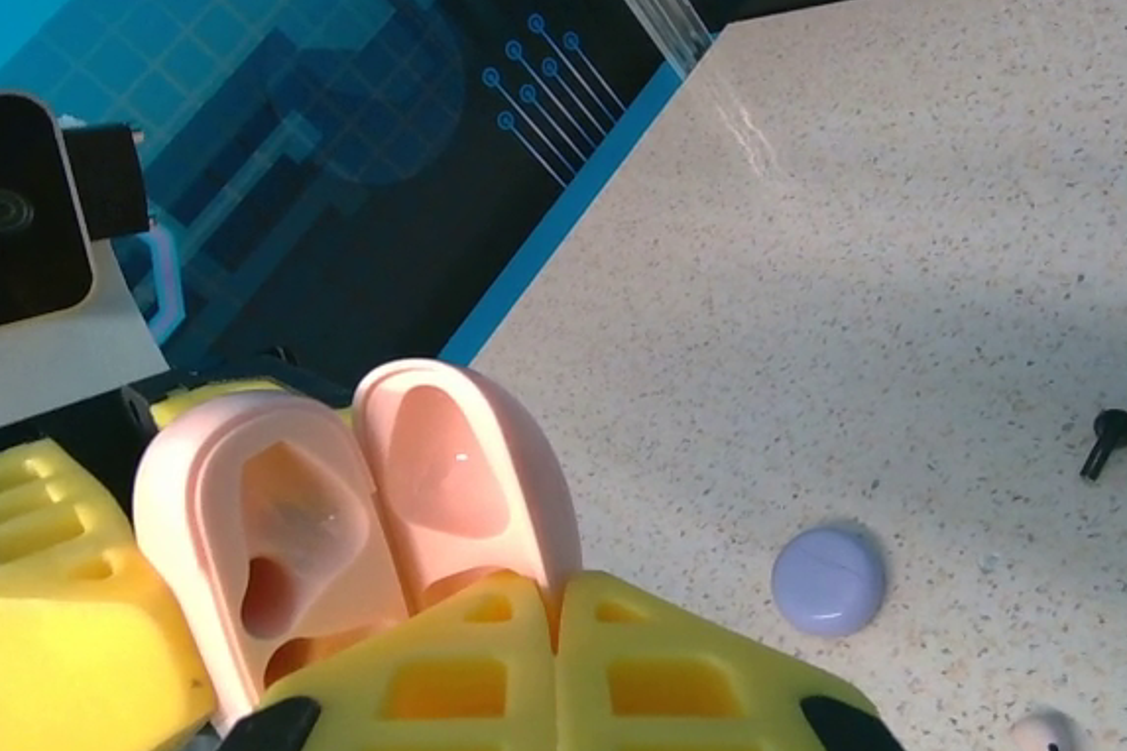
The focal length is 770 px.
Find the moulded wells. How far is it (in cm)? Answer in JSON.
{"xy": [288, 537], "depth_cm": 8.6}
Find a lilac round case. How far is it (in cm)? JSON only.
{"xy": [829, 580], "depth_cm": 34.0}
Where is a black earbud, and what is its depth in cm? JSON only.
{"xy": [1108, 439], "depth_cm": 31.1}
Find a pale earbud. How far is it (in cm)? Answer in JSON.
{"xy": [1045, 744], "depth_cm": 26.8}
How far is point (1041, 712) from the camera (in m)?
0.279
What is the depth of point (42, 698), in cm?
8.6
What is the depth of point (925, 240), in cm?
44.8
